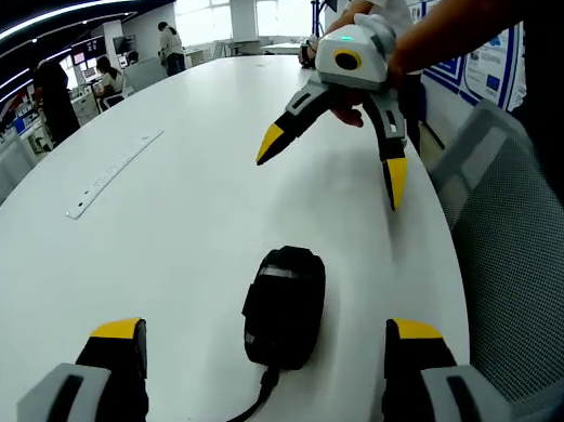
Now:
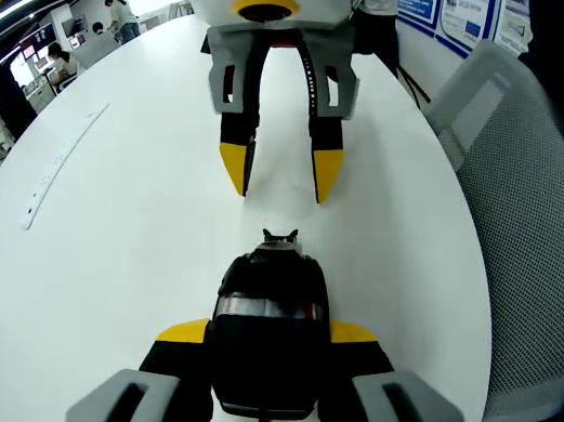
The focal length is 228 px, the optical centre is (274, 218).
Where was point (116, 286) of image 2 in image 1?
[163, 275]
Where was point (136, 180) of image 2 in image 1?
[189, 201]
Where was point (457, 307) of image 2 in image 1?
[435, 325]
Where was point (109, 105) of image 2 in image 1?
[163, 133]
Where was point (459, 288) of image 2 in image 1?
[438, 310]
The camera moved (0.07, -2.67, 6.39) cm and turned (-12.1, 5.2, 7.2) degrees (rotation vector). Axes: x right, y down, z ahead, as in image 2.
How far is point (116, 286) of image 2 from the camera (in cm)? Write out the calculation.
In image 1: (163, 275)
Lens distortion: too large to triangulate
Depth: about 15.3 cm
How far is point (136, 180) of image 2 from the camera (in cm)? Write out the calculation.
In image 1: (189, 201)
Lens distortion: too large to triangulate
Depth: about 21.2 cm
